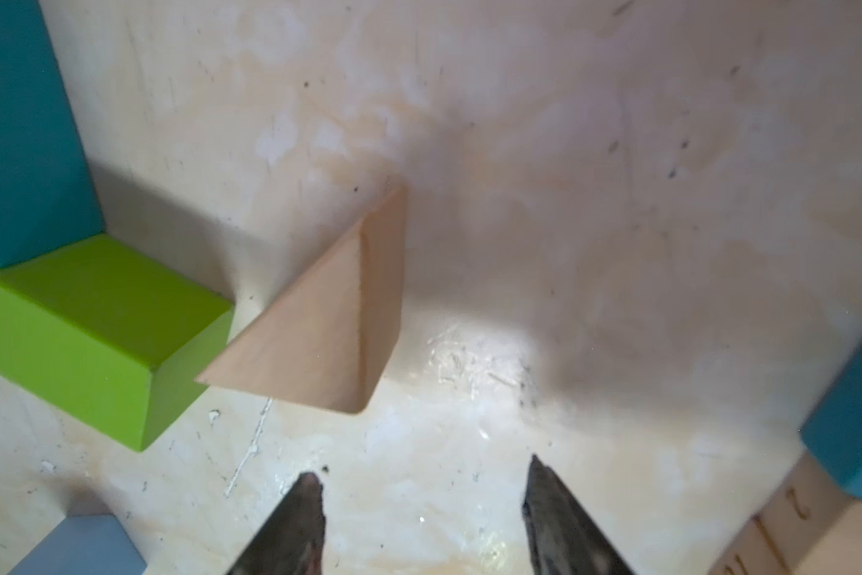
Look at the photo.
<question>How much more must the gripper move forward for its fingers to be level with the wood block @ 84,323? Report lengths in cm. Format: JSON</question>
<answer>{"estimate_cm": 1.8}</answer>
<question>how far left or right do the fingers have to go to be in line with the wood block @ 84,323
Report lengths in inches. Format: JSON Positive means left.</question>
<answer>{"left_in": 3.2}</answer>
